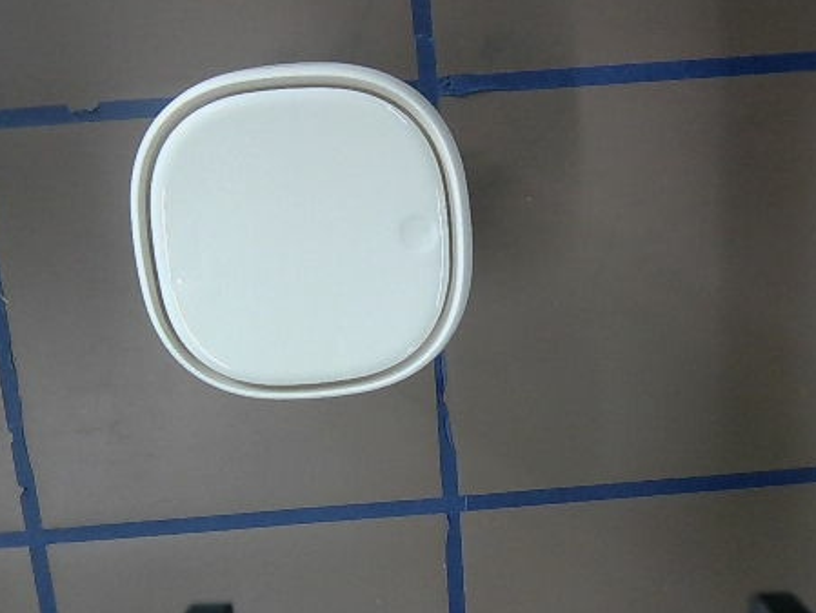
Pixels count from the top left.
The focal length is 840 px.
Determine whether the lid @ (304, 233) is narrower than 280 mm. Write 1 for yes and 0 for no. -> 1
